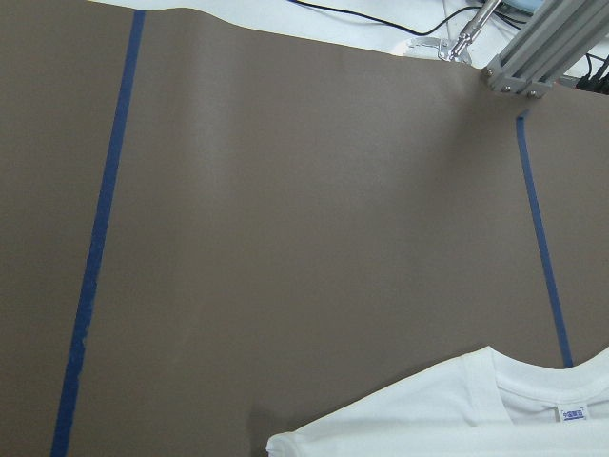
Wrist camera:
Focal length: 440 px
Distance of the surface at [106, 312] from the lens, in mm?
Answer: Roughly 315 millimeters
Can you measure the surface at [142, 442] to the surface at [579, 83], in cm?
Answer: Roughly 69.1 centimeters
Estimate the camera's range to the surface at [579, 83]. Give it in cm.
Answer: Roughly 62.4 centimeters
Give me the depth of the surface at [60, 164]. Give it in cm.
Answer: Roughly 34.6 centimeters
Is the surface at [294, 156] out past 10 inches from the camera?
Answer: Yes
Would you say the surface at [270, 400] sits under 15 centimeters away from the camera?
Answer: No
